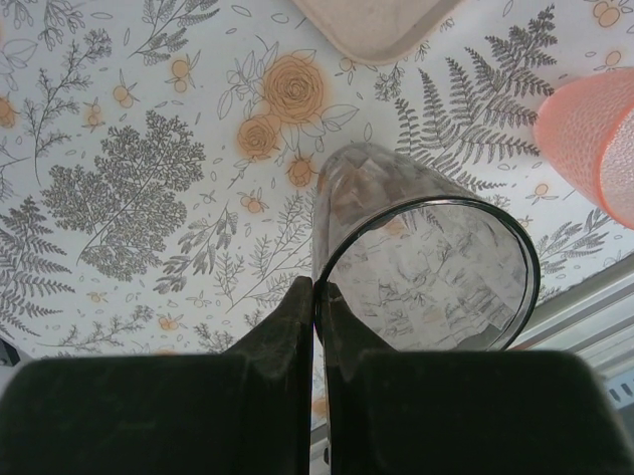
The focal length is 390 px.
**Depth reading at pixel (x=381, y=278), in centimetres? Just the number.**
19.2

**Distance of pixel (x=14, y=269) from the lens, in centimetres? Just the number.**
34.1

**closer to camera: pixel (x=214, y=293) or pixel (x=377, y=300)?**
pixel (x=377, y=300)

